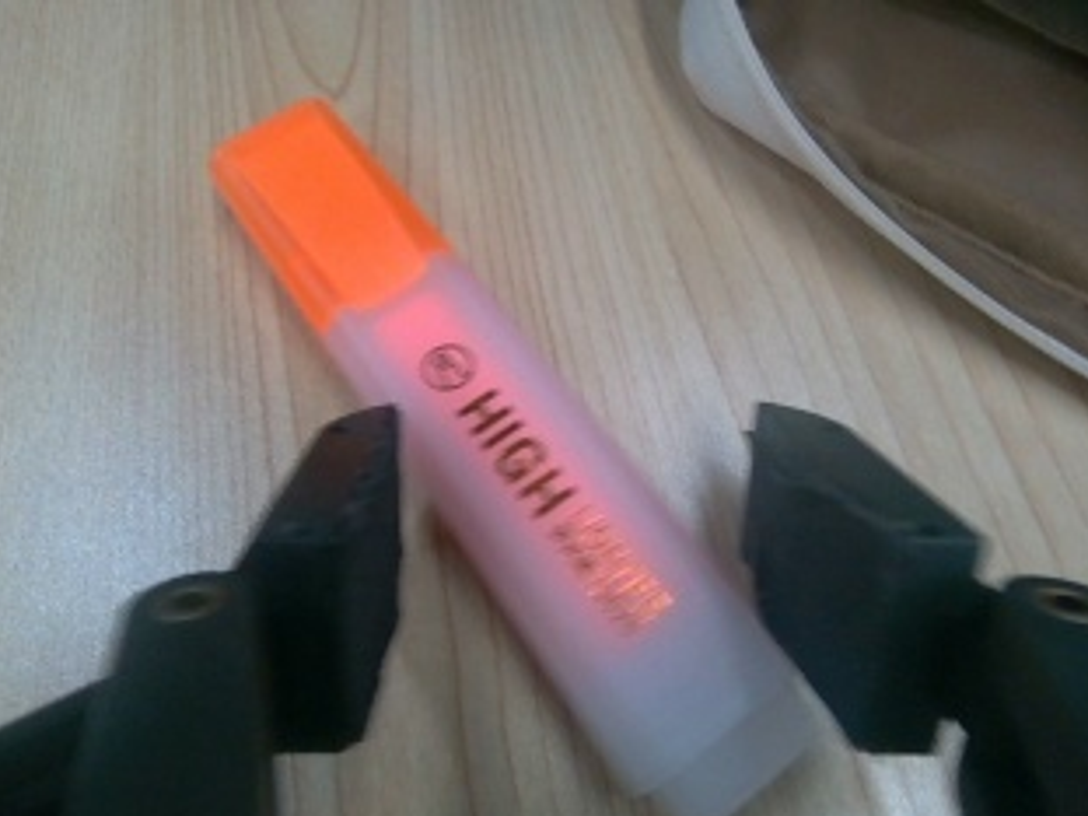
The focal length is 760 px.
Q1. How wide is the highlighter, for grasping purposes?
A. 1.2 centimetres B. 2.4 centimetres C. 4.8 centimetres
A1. B.

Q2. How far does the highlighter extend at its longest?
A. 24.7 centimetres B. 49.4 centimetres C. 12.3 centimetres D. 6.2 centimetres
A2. C.

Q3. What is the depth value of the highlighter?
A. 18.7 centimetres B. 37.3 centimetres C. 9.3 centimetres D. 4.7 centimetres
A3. C.

